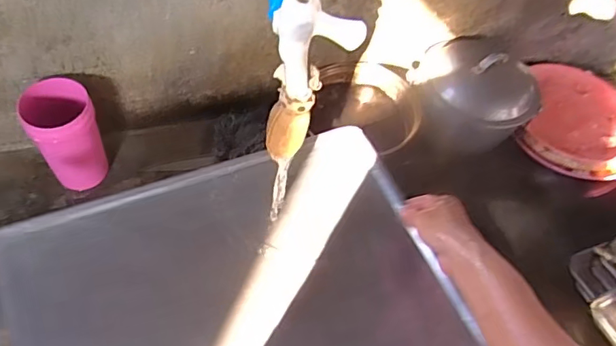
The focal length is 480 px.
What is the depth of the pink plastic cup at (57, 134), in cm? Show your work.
Edge pixels: (40, 80), (94, 188)
Real span ≈ 16.6 cm
Span in the image = sqrt((94 - 40)^2 + (188 - 80)^2) = 121 px
Depth = focal length * real span / span in the image = 480 * 16.6 / 121 = 65.9 cm
